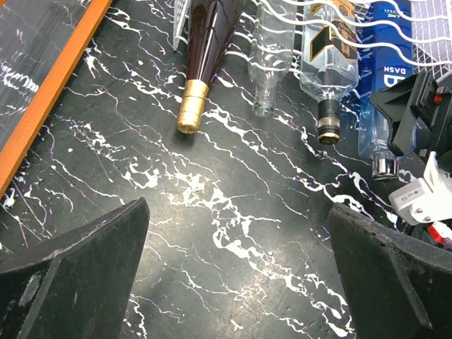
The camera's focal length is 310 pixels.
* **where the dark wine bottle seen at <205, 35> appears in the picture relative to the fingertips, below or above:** above
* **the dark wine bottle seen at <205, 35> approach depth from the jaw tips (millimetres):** 309
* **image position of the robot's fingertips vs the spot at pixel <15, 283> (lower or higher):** higher
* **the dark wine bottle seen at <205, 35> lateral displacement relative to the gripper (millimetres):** 44 to the left
